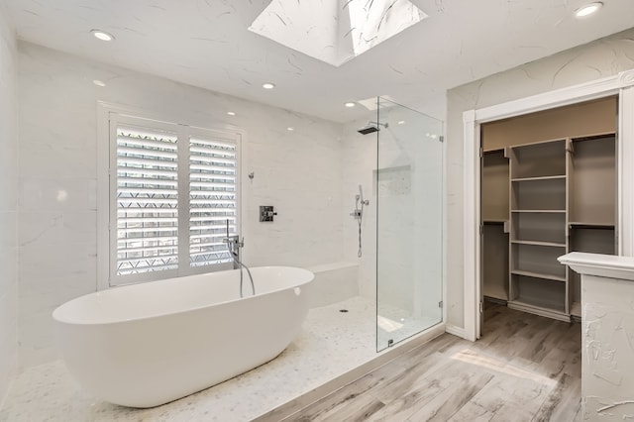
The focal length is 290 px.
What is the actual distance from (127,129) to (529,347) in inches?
160

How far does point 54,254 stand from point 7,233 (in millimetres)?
415

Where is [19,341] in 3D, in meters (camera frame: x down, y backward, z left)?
(0.96, -2.11, 2.19)

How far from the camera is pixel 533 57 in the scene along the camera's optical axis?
2262 millimetres

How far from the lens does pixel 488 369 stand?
2246mm

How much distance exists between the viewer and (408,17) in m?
1.86

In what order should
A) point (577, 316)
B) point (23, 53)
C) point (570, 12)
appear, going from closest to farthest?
point (570, 12) < point (23, 53) < point (577, 316)

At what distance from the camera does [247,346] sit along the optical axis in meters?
2.03

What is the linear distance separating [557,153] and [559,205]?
62 centimetres

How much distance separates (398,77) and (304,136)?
4.71 ft

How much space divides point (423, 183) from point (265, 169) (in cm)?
175

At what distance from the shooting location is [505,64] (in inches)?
93.6

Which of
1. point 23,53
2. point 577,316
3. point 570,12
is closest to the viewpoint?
point 570,12

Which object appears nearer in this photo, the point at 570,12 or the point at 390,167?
the point at 570,12

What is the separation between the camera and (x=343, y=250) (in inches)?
163

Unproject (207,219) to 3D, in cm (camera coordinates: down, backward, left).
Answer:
(9, -290, 111)

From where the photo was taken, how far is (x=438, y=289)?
2984mm

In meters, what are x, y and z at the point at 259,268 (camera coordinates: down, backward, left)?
(0.59, -2.94, 0.59)

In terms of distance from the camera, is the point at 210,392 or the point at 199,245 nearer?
the point at 210,392

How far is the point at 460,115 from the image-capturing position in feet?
9.22

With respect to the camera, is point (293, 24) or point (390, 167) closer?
point (293, 24)

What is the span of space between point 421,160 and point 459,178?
400 millimetres

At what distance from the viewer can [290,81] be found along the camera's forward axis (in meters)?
2.72
